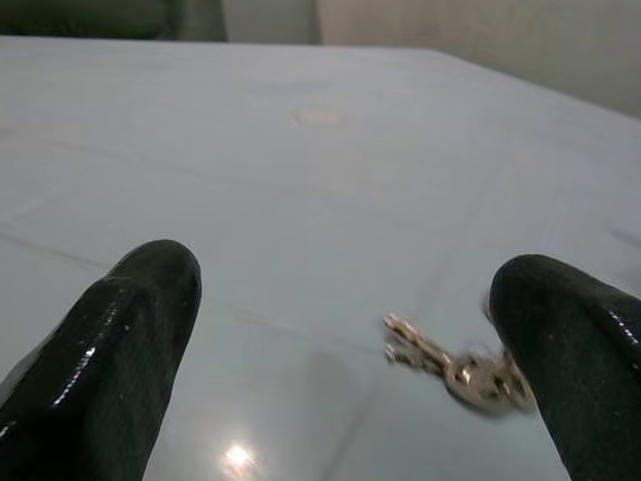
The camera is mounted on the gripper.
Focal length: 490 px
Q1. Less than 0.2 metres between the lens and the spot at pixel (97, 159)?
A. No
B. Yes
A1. A.

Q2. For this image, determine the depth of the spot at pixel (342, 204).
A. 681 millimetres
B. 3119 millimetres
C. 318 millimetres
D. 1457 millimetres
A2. C.

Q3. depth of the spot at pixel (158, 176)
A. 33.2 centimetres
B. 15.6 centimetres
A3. A.

